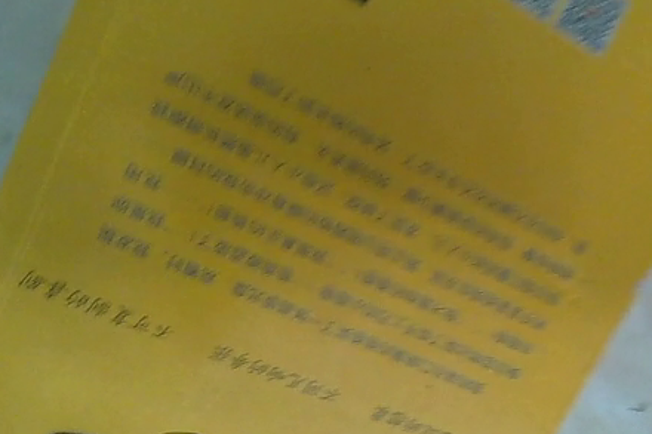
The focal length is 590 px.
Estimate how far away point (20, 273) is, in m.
0.121
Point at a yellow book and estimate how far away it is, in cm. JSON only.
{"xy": [362, 156], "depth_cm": 13.0}
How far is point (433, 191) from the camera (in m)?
0.135
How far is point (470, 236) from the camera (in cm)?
14.0
